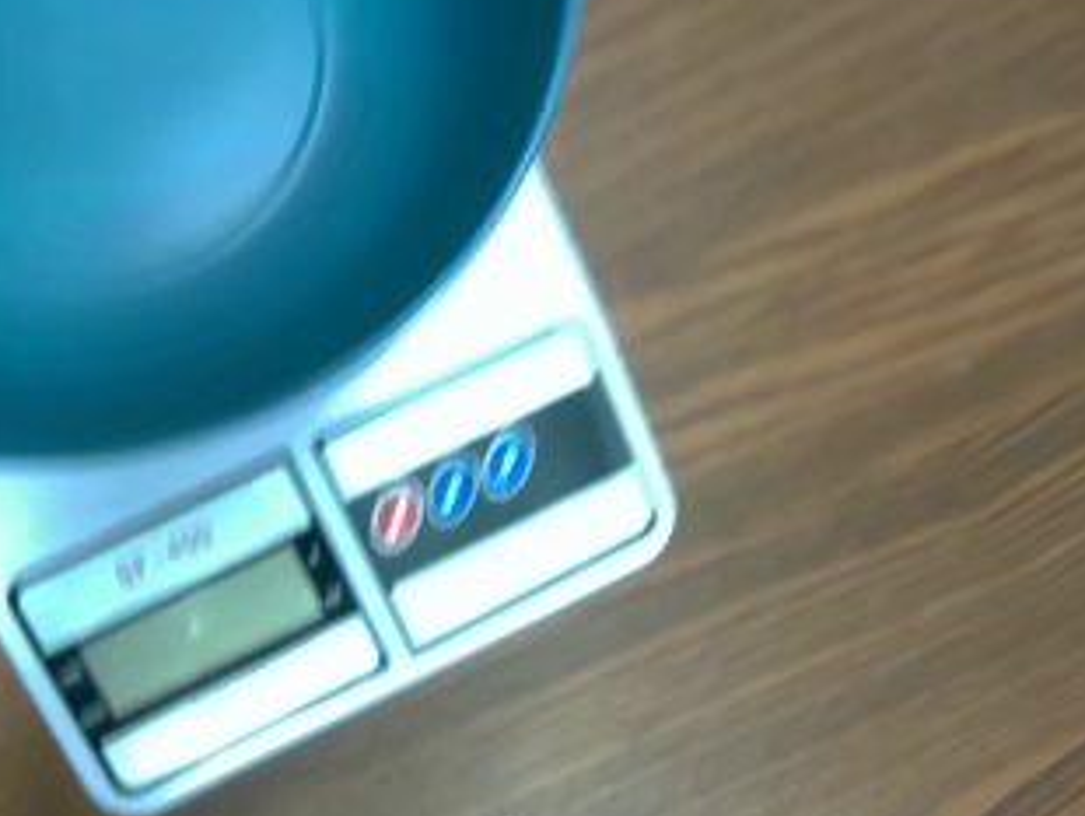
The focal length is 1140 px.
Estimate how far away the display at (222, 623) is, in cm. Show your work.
Actual size ≈ 5.2 cm
Opposite edges: (96, 685), (310, 581)
Apparent size = √((310 − 96)² + (685 − 581)²) = 238 px
Depth = focal length × actual size ÷ apparent size = 1140 × 5.2 ÷ 238 = 24.9 cm
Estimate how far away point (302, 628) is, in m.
0.259
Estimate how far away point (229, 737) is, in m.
0.259
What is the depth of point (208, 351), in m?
0.211
